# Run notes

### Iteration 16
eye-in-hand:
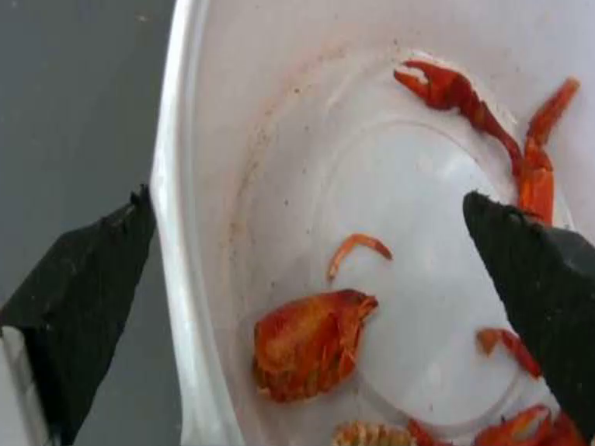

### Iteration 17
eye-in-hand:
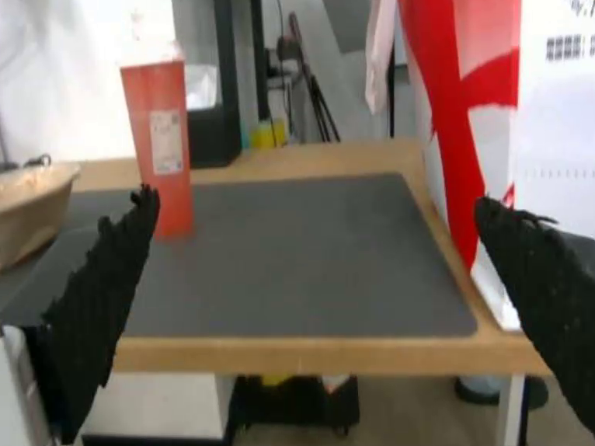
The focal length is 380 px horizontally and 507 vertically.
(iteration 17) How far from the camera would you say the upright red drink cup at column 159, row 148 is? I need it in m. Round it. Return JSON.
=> {"result_m": 0.46}
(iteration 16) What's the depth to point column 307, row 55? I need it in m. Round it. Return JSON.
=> {"result_m": 0.19}
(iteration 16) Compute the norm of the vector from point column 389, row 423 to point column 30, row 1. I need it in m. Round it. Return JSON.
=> {"result_m": 0.22}
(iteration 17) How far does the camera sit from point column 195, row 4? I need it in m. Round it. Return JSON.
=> {"result_m": 1.02}
